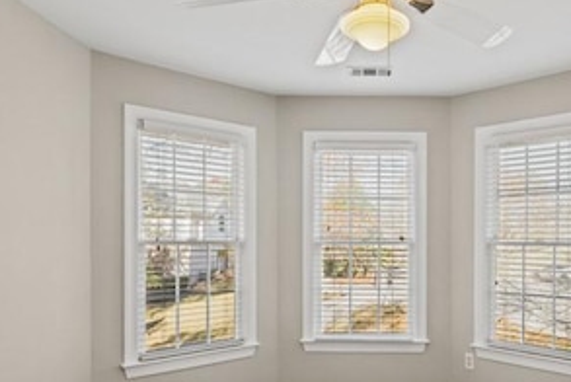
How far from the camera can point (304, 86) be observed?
455 cm

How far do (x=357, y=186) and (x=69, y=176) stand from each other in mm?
2093

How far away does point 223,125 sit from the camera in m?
4.54

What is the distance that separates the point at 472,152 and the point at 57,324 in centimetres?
308

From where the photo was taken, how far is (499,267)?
14.0 ft

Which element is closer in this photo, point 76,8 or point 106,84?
point 76,8

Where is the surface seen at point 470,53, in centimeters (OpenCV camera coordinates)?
(115, -84, 361)

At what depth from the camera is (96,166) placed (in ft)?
13.0

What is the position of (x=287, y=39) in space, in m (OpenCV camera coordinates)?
(0.03, -0.85, 3.54)

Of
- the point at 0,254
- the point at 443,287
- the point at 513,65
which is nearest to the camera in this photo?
the point at 0,254

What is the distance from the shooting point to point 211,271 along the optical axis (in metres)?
4.44

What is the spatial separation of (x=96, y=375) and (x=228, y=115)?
203cm

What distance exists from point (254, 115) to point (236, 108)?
0.16 metres

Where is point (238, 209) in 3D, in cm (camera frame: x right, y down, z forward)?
(-33, 15, 462)

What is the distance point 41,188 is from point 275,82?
5.92 feet

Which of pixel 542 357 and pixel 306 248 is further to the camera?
pixel 306 248

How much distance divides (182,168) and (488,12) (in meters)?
2.34

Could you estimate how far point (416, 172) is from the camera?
4.66 m

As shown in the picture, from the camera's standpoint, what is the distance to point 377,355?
4609mm

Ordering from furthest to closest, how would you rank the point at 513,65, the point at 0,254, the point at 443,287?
the point at 443,287 → the point at 513,65 → the point at 0,254

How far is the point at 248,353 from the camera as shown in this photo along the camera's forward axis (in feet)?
14.9

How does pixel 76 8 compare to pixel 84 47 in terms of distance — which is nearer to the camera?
pixel 76 8

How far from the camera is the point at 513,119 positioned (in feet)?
13.9
